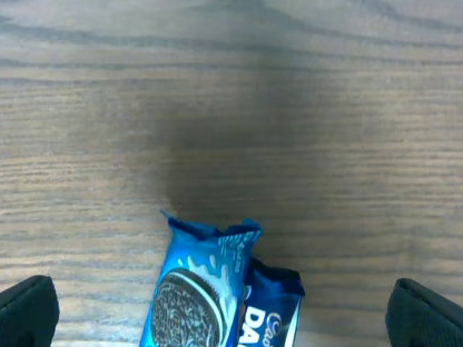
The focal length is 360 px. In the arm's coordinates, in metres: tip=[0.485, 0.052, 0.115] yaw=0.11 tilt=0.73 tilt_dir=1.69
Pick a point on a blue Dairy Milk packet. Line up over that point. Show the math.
Blue Dairy Milk packet: at (188, 340)
Spot straight below the gripper: (218, 285)
Gap right in the image ~ -0.013 m
Gap up in the image ~ -0.025 m
Image right, in the arm's axes = (cos(yaw), sin(yaw)) = (cos(0.11), sin(0.11)) = (0.994, 0.110)
Image up, in the arm's axes = (-sin(yaw), cos(yaw)) = (-0.110, 0.994)
Move = gap right * image right + gap up * image up = -0.013 * (0.994, 0.110) + (-0.025) * (-0.110, 0.994) = (-0.010, -0.026) m
Target = tip + move = (0.485, 0.052) + (-0.010, -0.026) = (0.475, 0.026) m
Distance to move = sqrt((-0.010)**2 + (-0.026)**2) = 0.028 m
Already lined up (within 0.02 m)? 0.028 >= 0.02, so no
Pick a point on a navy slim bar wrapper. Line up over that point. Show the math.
Navy slim bar wrapper: at (275, 289)
Spot straight below the gripper: (218, 285)
Gap right in the image ~ 0.030 m
Gap up in the image ~ -0.002 m
Image right, in the arm's axes = (cos(yaw), sin(yaw)) = (cos(0.11), sin(0.11)) = (0.994, 0.110)
Image up, in the arm's axes = (-sin(yaw), cos(yaw)) = (-0.110, 0.994)
Move = gap right * image right + gap up * image up = 0.030 * (0.994, 0.110) + (-0.002) * (-0.110, 0.994) = (0.030, 0.001) m
Target = tip + move = (0.485, 0.052) + (0.030, 0.001) = (0.515, 0.053) m
Distance to move = sqrt(0.030**2 + 0.001**2) = 0.030 m
Already lined up (within 0.02 m)? 0.030 >= 0.02, so no
